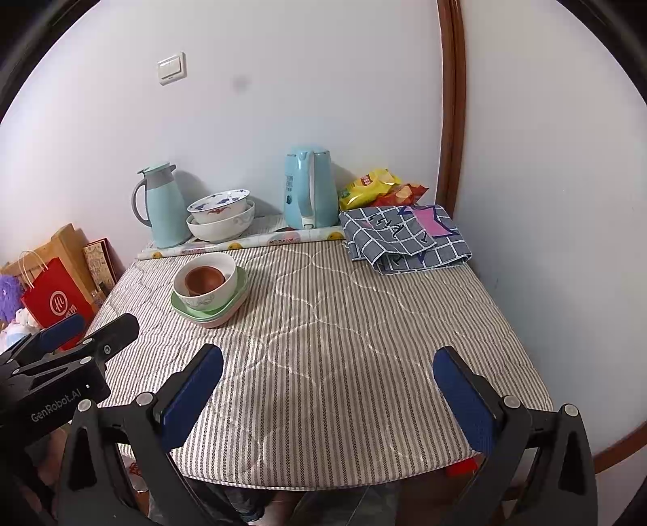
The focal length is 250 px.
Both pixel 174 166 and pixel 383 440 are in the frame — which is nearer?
pixel 383 440

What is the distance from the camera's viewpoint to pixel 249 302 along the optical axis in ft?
1.448

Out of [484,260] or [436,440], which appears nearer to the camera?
[436,440]

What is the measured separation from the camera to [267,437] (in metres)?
0.250

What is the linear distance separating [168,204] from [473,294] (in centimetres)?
77.2

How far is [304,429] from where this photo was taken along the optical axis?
262mm

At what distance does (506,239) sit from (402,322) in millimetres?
367

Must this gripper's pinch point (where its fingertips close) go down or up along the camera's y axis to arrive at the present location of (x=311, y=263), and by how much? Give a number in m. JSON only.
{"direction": "up", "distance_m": 0.063}

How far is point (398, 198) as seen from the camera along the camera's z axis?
578 millimetres

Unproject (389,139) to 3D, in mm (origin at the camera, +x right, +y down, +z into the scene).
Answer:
(180, -400, 641)

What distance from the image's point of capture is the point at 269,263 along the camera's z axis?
0.536m

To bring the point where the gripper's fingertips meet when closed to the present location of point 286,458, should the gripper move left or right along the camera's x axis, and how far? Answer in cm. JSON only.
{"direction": "left", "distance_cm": 5.0}

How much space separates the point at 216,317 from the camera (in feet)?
1.214

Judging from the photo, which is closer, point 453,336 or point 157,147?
point 453,336

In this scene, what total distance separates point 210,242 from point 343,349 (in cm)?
44.8

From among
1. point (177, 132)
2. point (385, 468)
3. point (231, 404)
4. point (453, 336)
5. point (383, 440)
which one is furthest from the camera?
point (177, 132)

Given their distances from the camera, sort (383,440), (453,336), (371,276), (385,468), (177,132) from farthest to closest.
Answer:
(177,132) > (371,276) > (453,336) > (383,440) > (385,468)

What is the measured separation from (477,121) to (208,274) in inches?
29.59

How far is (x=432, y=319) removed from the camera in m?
0.392

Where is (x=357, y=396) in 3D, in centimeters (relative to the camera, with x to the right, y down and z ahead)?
(3.8, 15.7, 29.4)

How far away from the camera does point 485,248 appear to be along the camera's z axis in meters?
0.587

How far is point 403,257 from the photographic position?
0.509m

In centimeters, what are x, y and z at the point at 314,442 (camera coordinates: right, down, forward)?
(-1.6, 19.8, 24.7)

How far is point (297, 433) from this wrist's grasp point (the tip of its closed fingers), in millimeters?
205

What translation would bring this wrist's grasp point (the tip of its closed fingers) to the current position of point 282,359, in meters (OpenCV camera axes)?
(-0.068, 0.085, 0.212)

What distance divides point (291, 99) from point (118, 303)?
0.689 metres

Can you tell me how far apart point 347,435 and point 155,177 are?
0.715 metres
